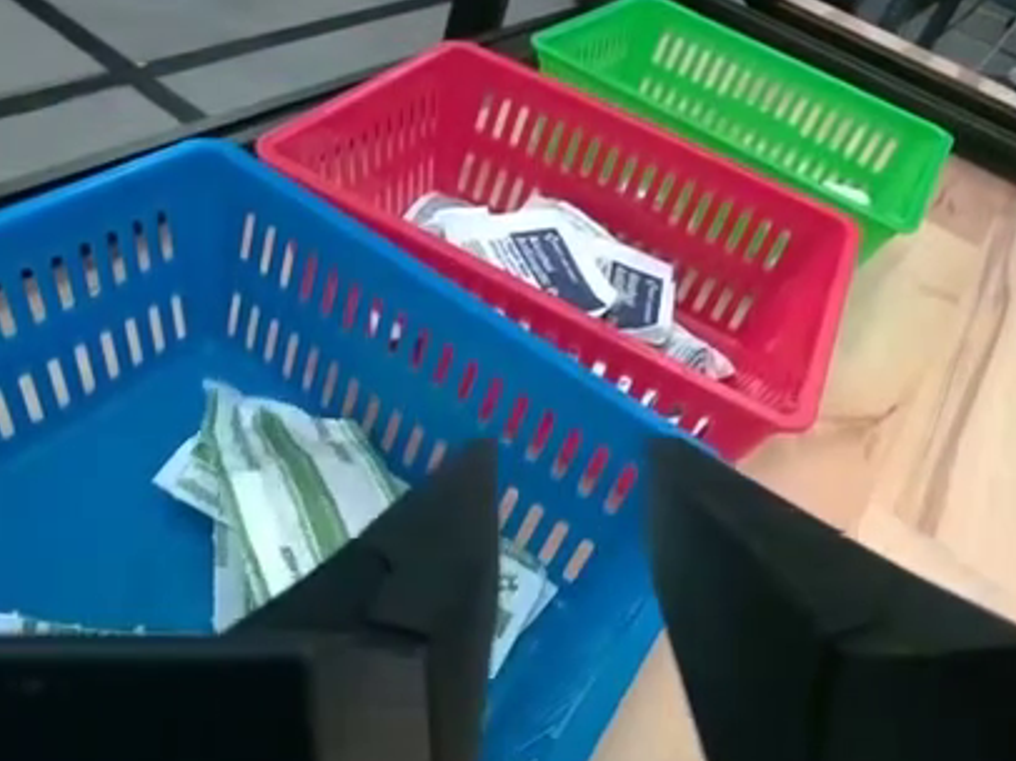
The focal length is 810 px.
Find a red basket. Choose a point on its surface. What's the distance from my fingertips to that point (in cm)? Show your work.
Where the fingertips would meet: pixel (578, 477), depth ≈ 11.0 cm
Red basket: pixel (461, 126), depth ≈ 29.8 cm
Ahead = object depth - fingertip depth = 29.8 - 11.0 = 18.8 cm
Right of the fingertips ≈ -2.5 cm
Down from the fingertips ≈ -9.6 cm
Distance = sqrt(ahead^2 + right^2 + down^2) = sqrt(18.8^2 + (-2.5)^2 + (-9.6)^2) = 21.3 cm
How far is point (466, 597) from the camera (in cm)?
7.1
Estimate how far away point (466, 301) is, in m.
0.184
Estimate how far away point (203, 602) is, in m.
0.175
